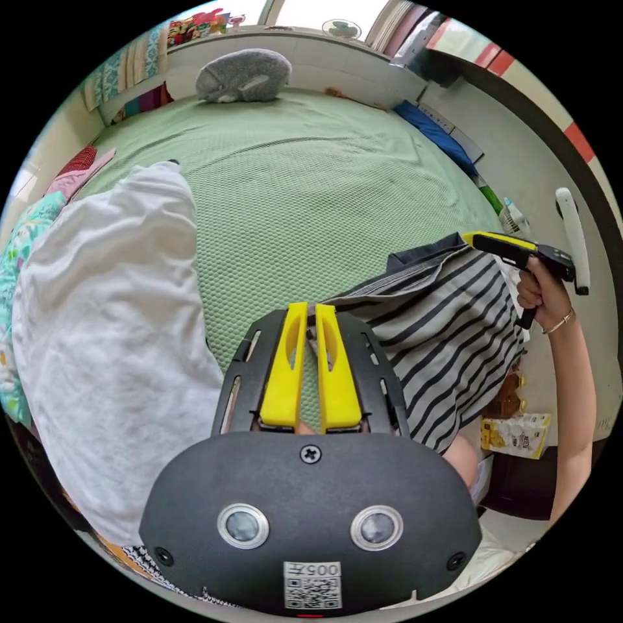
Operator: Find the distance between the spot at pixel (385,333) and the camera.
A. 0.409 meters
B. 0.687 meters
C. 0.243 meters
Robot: C.
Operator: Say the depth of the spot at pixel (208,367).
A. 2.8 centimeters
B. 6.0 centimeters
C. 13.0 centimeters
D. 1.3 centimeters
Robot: C.
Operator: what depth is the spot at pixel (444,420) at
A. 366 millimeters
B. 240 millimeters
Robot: B.
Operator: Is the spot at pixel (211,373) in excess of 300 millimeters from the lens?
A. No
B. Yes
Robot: A.
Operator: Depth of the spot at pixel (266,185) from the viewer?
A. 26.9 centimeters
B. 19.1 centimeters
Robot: A.
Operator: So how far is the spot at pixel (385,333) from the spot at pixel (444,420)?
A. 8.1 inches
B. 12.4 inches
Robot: A.
